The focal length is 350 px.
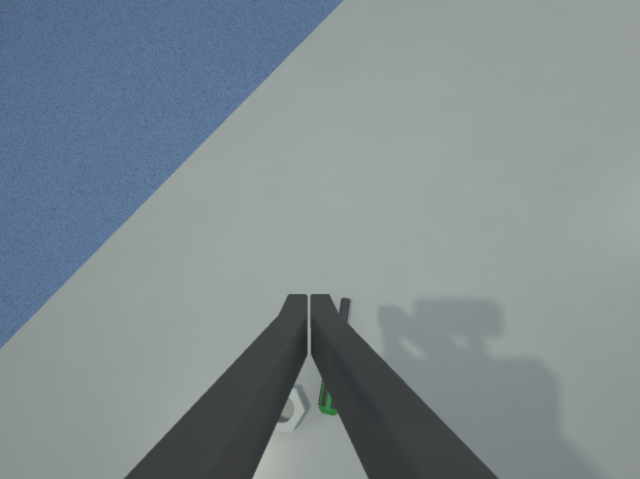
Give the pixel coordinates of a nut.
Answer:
[296,415]

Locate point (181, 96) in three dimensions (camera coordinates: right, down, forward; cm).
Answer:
(-55.2, -57.1, 137.1)

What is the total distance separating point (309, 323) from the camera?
1.088ft

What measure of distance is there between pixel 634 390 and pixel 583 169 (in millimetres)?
217

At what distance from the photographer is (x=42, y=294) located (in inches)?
41.59

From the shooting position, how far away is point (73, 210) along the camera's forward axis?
117.4 cm

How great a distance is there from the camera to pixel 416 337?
32.5 cm

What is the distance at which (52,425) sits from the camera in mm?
300

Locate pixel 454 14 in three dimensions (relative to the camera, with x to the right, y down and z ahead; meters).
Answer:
(0.185, -0.312, 0.496)

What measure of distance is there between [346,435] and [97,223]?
3.845 ft

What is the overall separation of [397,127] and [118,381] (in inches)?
15.45

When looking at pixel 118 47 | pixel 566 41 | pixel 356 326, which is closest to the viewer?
pixel 356 326

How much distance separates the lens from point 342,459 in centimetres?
28.8

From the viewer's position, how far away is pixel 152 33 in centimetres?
152.8

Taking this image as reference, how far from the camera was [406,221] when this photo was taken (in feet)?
1.218

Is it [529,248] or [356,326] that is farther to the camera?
[529,248]

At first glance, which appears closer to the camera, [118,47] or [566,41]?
[566,41]

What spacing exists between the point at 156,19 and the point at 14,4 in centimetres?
77.7
